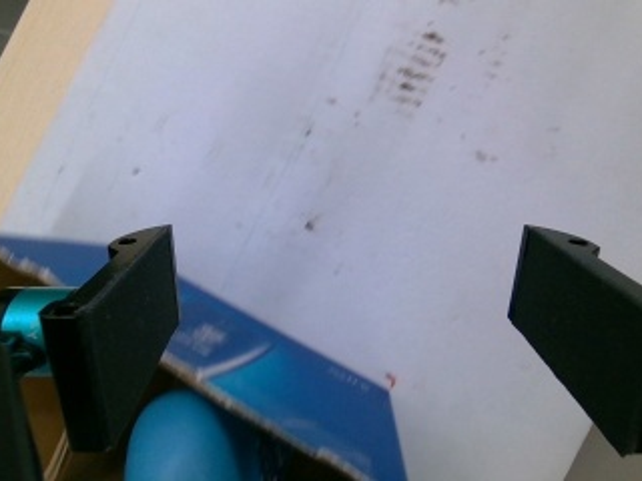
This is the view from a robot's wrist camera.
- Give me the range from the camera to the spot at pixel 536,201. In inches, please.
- 13.3 inches
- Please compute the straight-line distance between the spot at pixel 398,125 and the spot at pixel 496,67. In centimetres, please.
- 8.9 centimetres
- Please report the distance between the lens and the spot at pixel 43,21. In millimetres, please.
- 390 millimetres
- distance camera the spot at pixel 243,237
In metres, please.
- 0.353 metres
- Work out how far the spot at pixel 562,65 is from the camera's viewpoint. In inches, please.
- 13.5 inches
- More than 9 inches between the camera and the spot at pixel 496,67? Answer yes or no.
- yes
